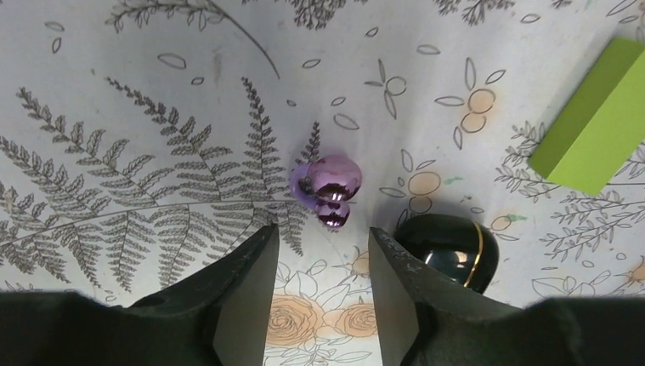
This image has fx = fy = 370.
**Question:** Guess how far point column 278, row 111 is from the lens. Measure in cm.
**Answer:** 12.6cm

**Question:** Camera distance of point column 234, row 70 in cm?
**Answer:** 11.8cm

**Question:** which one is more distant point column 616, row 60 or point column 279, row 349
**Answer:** point column 279, row 349

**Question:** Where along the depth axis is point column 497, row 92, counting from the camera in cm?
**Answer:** 12.6cm

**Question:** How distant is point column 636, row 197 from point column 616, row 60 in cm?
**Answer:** 7.2cm

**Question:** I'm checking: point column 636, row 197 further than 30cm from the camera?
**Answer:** nope

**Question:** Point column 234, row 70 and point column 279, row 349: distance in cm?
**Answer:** 14.5cm

